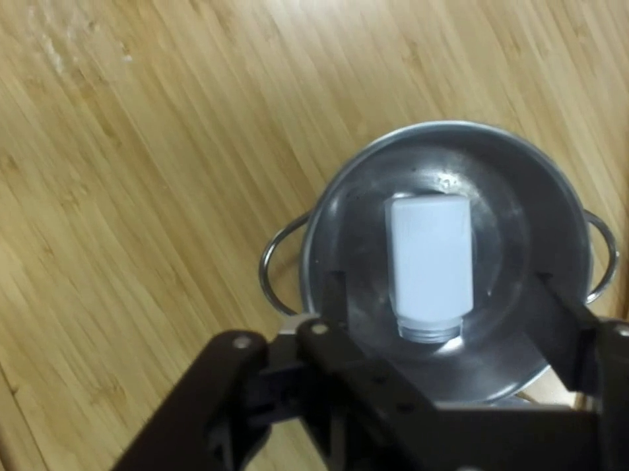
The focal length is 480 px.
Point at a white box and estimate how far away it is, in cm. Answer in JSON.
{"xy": [431, 257], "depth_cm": 20.0}
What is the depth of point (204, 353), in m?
0.11
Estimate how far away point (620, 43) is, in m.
0.24
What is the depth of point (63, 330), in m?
0.25
